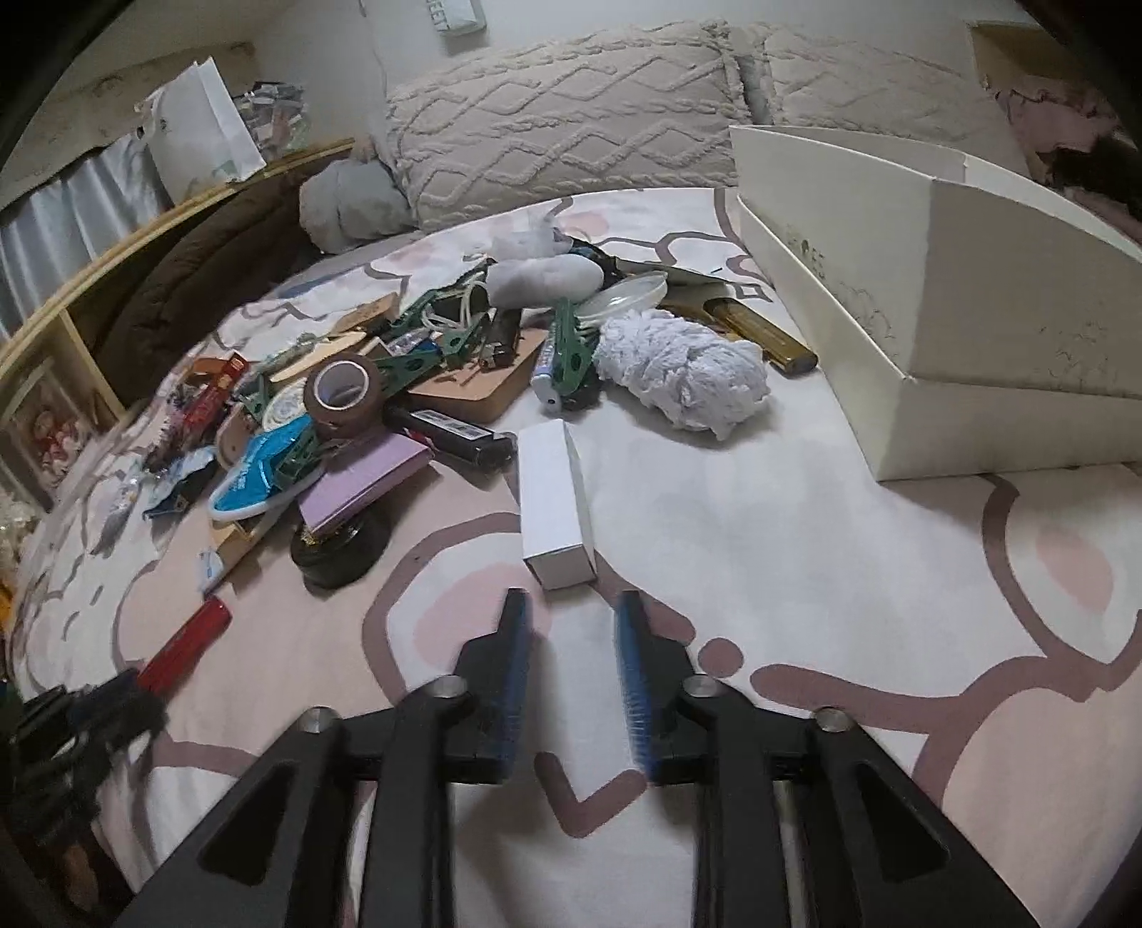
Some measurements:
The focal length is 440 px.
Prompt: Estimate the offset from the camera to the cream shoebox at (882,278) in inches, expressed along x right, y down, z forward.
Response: (4.3, -3.0, 4.5)

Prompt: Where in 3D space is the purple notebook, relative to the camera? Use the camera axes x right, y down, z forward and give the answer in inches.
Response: (-3.9, -0.3, 7.3)

